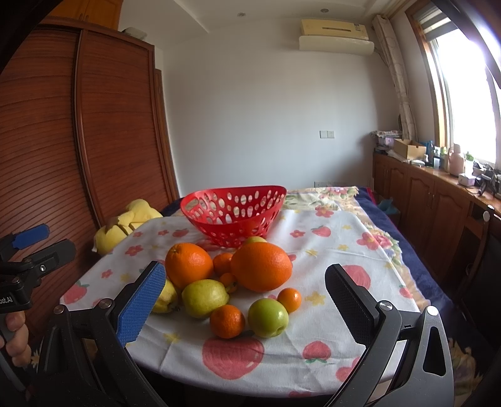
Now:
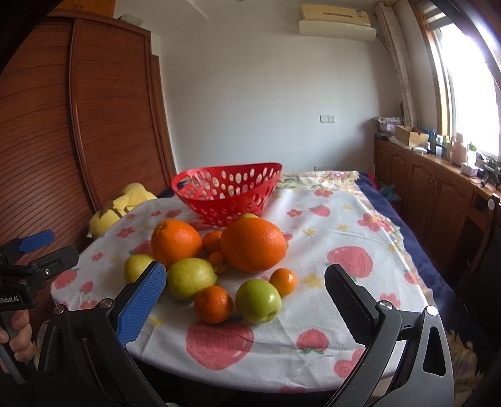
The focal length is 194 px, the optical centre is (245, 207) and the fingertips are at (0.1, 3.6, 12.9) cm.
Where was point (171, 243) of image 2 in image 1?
[185, 266]
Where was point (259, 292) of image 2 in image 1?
[269, 309]
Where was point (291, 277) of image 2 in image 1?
[296, 296]
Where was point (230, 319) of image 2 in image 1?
[243, 334]
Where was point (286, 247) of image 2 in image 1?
[291, 268]
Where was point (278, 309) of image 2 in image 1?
[286, 324]
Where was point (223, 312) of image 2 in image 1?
[237, 328]
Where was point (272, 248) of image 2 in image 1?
[279, 270]
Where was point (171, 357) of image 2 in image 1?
[189, 369]
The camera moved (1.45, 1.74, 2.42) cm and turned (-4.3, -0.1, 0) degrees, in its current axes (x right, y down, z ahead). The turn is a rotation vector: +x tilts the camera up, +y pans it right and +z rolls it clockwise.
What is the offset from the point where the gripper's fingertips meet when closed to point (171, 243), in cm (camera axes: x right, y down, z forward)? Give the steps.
In image 1: (185, 266)
Lens distortion: small
With the camera's turn undone = (185, 266) rotated by (4.3, 0.1, 0) degrees = (187, 250)
Parallax in x = 187 - 171 = 16 px
Pixels from centre = 187 - 245 = -58 px
Depth = (focal length * move right - pixels from centre * move ahead) / parallax = (194 * 1.45 - (-58) * 2.42) / 16 = (281.3 - (-140.36)) / 16 = 421.66 / 16 = 26.4 cm
Right of the camera ~ -10.8 cm
Down from the camera ~ 5.3 cm
Offset = (right, down, depth) - fingertips = (-10.8, 5.3, 26.4) - (0.1, 3.6, 12.9) = (-10.9, 1.7, 13.5) cm
If I closed now, would that point be between the fingertips? no
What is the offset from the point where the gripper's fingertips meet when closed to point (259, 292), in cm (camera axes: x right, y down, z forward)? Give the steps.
In image 1: (269, 309)
Lens distortion: too large to triangulate
Depth by eye ~ 19.1 cm
Right of the camera ~ 1.5 cm
Down from the camera ~ 9.0 cm
Offset = (right, down, depth) - fingertips = (1.5, 9.0, 19.1) - (0.1, 3.6, 12.9) = (1.4, 5.4, 6.2) cm
If I closed now, would that point be between the fingertips? no
